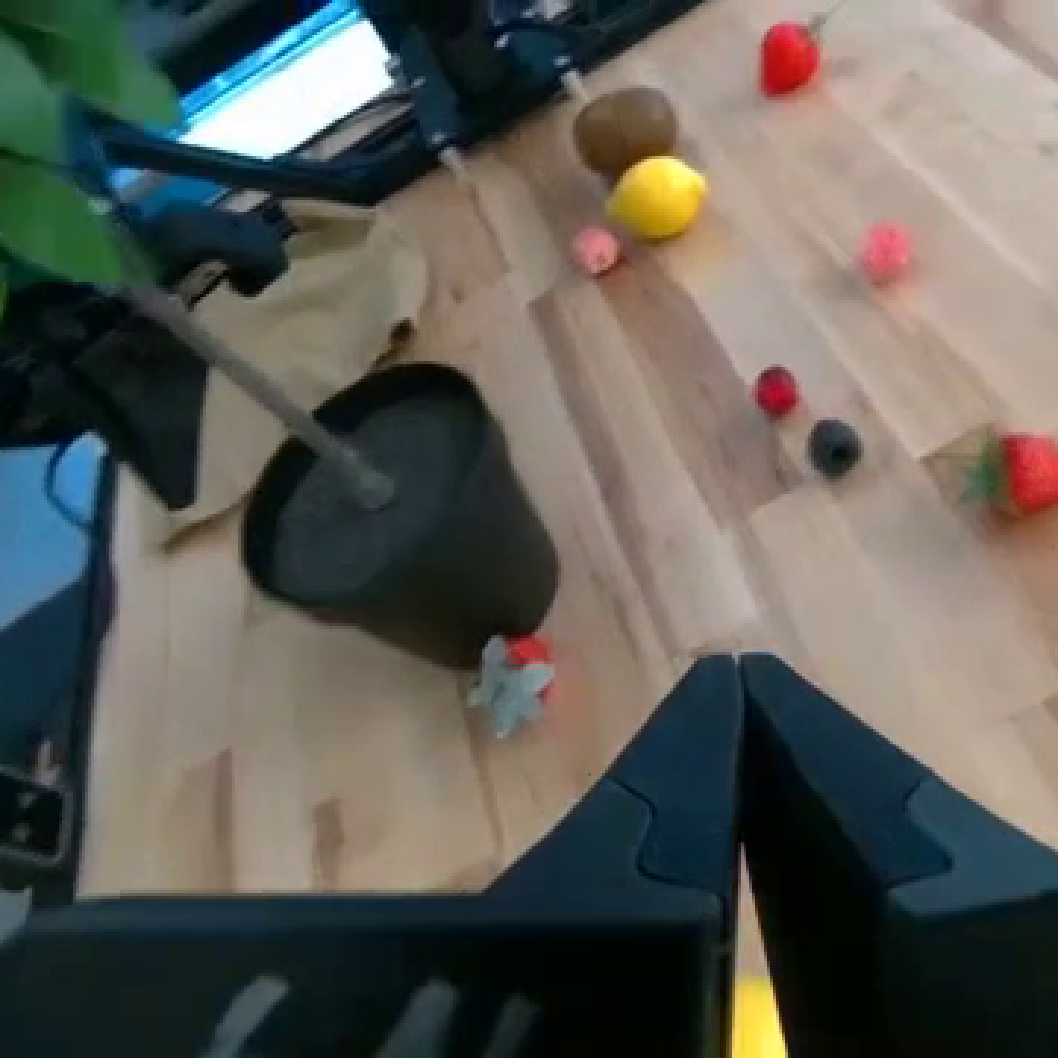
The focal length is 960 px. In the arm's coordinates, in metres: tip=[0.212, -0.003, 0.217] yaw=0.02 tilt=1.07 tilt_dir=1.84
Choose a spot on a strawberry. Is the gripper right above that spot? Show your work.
Strawberry: pixel (1027, 474)
Where the gripper would land: (1012, 1038)
Error right in the picture ≈ 0.046 m
Error up in the picture ≈ 0.177 m
Picture right, in the arm's axes = (cos(yaw), sin(yaw)) = (cos(0.02), sin(0.02)) = (1.000, 0.020)
Picture up, in the arm's axes = (-sin(yaw), cos(yaw)) = (-0.020, 1.000)
Move = error right * picture right + error up * picture up = 0.046 * (1.000, 0.020) + 0.177 * (-0.020, 1.000) = (0.042, 0.178) m
New position = tip + move = (0.212, -0.003) + (0.042, 0.178) = (0.254, 0.175) m
Length of the move = sqrt(0.042^2 + 0.178^2) = 0.183 m
Lined up (within 0.02 m)? 0.183 >= 0.02, so no
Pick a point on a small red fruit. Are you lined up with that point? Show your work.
Small red fruit: pixel (777, 392)
Where the gripper would land: (1012, 1038)
Error right in the picture ≈ -0.046 m
Error up in the picture ≈ 0.266 m
Picture right, in the arm's axes = (cos(yaw), sin(yaw)) = (cos(0.02), sin(0.02)) = (1.000, 0.020)
Picture up, in the arm's axes = (-sin(yaw), cos(yaw)) = (-0.020, 1.000)
Move = error right * picture right + error up * picture up = -0.046 * (1.000, 0.020) + 0.266 * (-0.020, 1.000) = (-0.051, 0.265) m
New position = tip + move = (0.212, -0.003) + (-0.051, 0.265) = (0.161, 0.262) m
Length of the move = sqrt((-0.051)^2 + 0.265^2) = 0.270 m
Lined up (within 0.02 m)? 0.270 >= 0.02, so no
